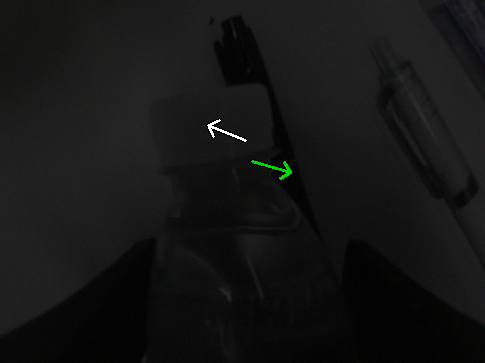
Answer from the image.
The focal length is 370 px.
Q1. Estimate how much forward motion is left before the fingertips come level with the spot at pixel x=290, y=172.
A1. About 2.1 cm

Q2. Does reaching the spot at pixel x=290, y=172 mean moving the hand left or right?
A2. Right

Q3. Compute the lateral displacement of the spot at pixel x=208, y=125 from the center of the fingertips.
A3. Left by 1.2 cm

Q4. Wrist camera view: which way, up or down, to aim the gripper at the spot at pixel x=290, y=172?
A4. Up

